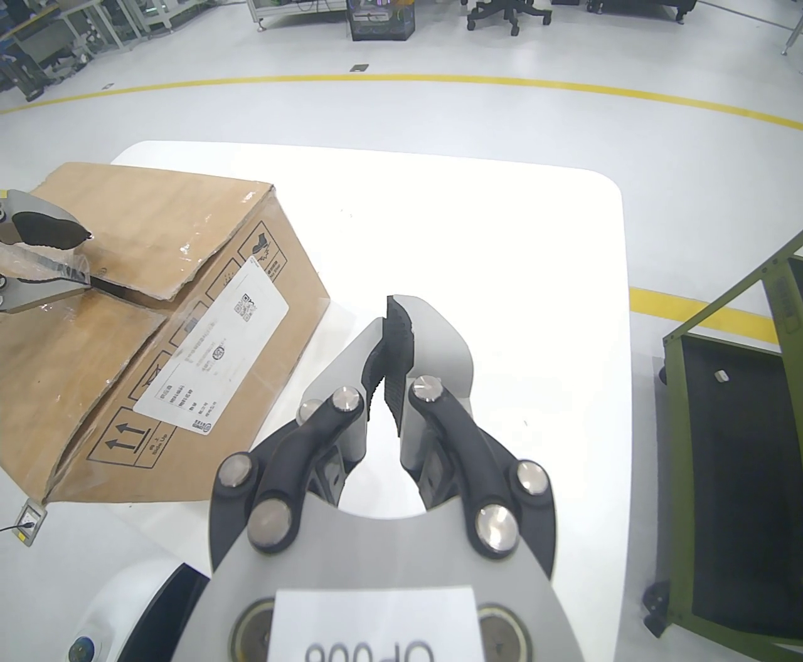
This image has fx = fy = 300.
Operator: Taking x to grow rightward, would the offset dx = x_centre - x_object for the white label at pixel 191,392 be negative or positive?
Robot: Positive.
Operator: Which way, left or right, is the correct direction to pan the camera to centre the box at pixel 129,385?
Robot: Left.
